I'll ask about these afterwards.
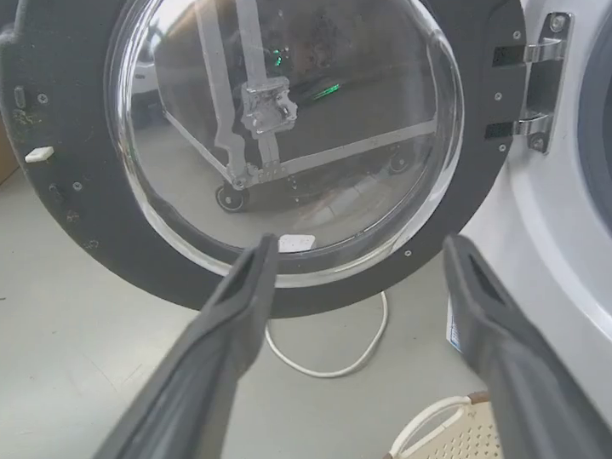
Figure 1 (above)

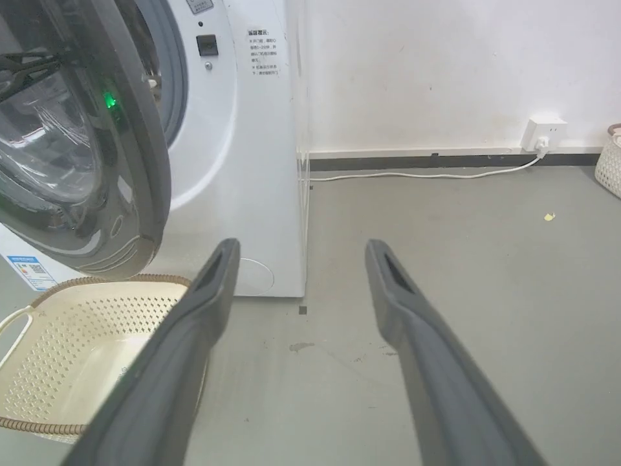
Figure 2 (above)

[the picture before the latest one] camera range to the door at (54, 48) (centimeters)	32.2
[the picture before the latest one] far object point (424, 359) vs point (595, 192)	point (424, 359)
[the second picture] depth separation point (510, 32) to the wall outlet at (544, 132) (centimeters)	13.6
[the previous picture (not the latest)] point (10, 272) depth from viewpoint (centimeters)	112.4
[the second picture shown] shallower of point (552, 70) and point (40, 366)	point (40, 366)
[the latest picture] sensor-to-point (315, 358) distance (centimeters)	58.1
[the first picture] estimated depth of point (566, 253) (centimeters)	44.6
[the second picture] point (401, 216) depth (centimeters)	87.2
